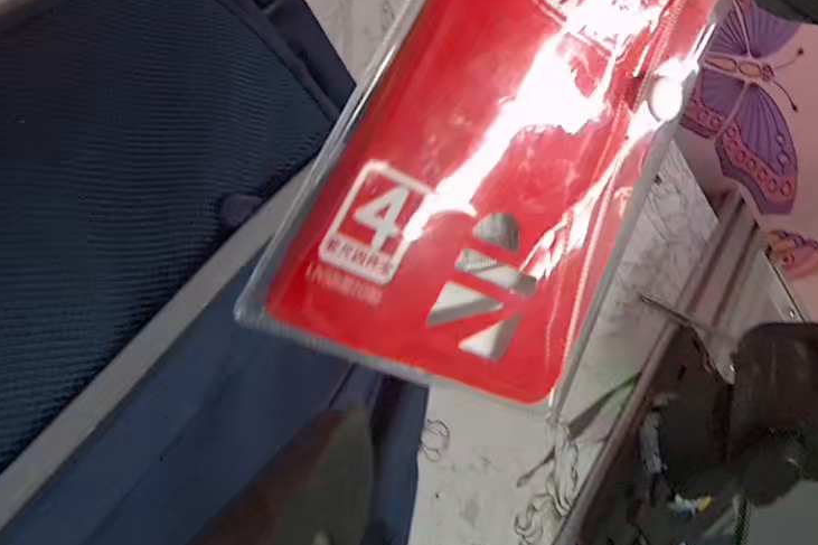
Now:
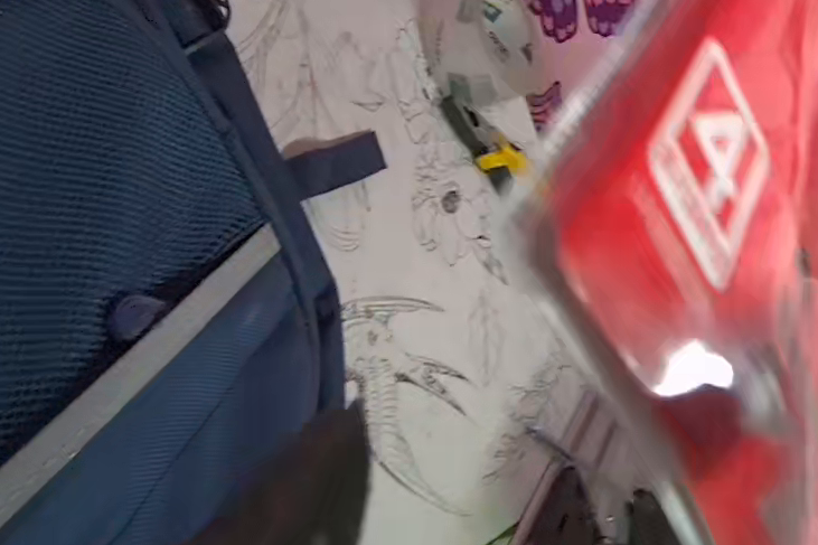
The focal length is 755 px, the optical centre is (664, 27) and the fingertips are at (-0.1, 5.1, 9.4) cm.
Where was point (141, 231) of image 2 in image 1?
[233, 151]
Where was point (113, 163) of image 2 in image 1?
[204, 105]
